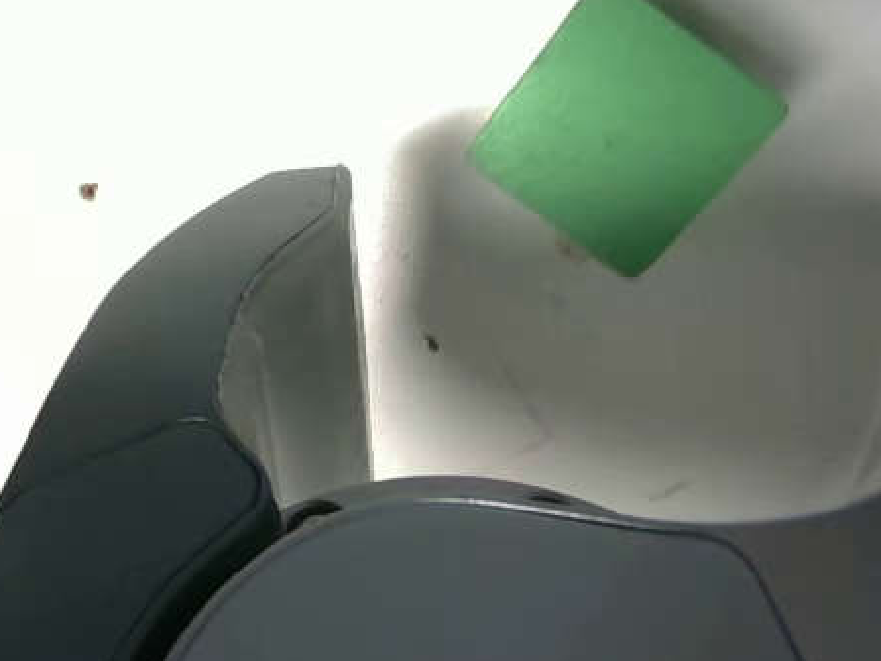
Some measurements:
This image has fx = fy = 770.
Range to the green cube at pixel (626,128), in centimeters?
14.0 cm
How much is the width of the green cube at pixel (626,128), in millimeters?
41 mm
